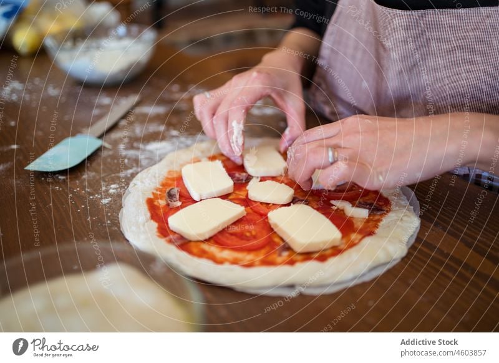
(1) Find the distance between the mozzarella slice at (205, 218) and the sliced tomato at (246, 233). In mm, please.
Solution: That's roughly 43 mm.
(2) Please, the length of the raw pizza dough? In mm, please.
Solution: It's 274 mm long.
